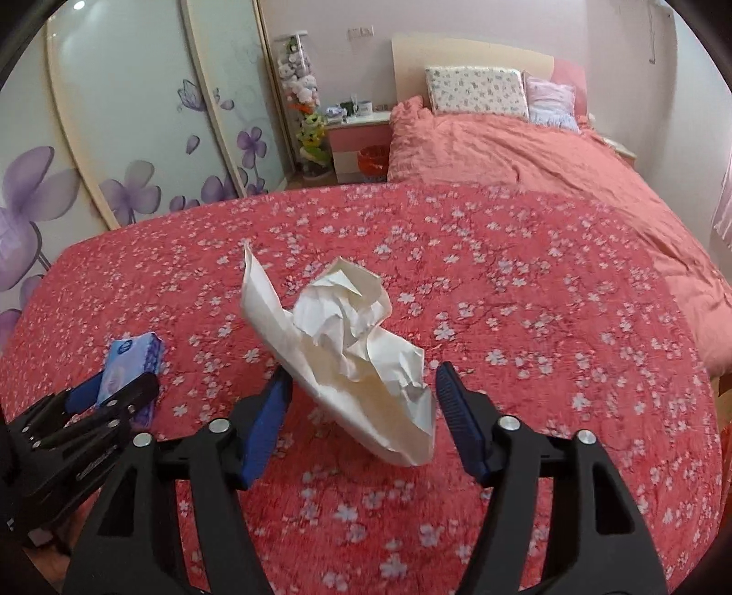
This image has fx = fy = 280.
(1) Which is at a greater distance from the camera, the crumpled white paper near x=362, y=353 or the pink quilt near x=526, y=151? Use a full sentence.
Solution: Between the crumpled white paper near x=362, y=353 and the pink quilt near x=526, y=151, the greater distance from the camera belongs to the pink quilt.
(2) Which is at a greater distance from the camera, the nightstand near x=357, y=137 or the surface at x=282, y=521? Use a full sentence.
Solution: Between the nightstand near x=357, y=137 and the surface at x=282, y=521, the greater distance from the camera belongs to the nightstand near x=357, y=137.
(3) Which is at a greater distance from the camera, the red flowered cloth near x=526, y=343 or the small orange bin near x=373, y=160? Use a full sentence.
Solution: Between the red flowered cloth near x=526, y=343 and the small orange bin near x=373, y=160, the greater distance from the camera belongs to the small orange bin.
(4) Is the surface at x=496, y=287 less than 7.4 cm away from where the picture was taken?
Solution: nope
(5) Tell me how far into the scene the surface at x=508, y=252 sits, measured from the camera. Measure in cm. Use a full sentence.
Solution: In this image, the depth of the surface at x=508, y=252 is roughly 20 cm.
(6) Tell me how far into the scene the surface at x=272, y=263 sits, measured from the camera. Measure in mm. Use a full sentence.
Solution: Looking through the camera, the surface at x=272, y=263 is about 216 mm away.
